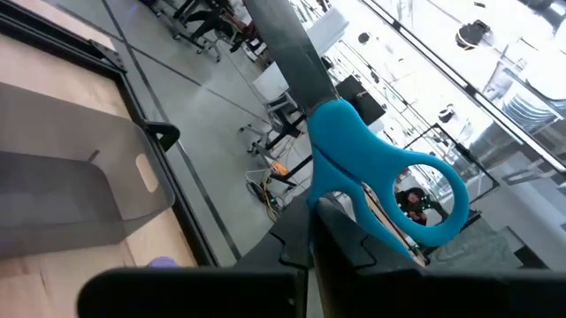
(1) Need to know if the spot at pixel (302,202) is further from the camera than the spot at pixel (464,240). (Y/N)
Solution: N.
(2) Tell me if the spot at pixel (536,68) is farther away than the spot at pixel (366,218). (Y/N)
Solution: Y.
(3) Estimate the camera's range to the spot at pixel (110,200). I need it in m. Round it.
Solution: 0.4 meters.
